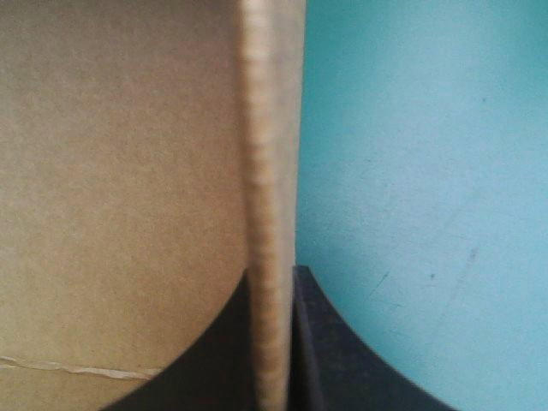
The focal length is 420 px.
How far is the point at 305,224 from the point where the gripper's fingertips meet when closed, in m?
0.27

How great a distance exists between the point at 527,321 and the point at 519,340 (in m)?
0.02

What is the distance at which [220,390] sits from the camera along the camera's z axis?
0.06m

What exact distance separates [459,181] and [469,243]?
0.182 feet

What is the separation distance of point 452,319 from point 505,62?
24.2cm

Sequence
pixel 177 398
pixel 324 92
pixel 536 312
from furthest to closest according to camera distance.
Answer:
pixel 324 92 > pixel 536 312 > pixel 177 398

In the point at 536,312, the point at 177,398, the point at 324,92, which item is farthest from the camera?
the point at 324,92

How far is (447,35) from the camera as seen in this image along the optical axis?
1.377ft

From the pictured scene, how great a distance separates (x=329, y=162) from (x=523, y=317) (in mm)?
202

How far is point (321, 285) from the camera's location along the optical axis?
37.2 centimetres

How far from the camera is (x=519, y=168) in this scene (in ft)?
1.21

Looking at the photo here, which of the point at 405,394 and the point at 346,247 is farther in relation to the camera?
the point at 346,247

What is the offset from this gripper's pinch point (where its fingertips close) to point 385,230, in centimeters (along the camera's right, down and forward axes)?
(9.8, 0.8, 25.3)

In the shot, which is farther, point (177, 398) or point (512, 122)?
point (512, 122)

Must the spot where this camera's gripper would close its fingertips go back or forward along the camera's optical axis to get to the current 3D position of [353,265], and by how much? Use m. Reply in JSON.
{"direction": "forward", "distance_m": 0.249}

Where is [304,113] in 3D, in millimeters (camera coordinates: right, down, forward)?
(31, -73, 425)

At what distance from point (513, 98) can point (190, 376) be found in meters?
0.41

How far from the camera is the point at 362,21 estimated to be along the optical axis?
1.458 ft

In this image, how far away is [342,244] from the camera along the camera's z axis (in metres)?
0.38

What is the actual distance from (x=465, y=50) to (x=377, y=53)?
0.269 ft

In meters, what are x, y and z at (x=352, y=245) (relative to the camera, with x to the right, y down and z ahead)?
(0.071, 0.053, 0.377)

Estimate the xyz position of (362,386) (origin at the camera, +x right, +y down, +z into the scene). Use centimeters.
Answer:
(1.4, 3.1, 6.6)

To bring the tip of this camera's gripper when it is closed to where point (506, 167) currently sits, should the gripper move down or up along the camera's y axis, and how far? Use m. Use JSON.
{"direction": "up", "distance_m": 0.048}

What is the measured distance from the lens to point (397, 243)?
1.213ft

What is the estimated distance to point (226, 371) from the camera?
0.230 feet

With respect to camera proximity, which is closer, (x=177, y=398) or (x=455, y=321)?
(x=177, y=398)

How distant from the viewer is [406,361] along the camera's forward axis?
340 millimetres
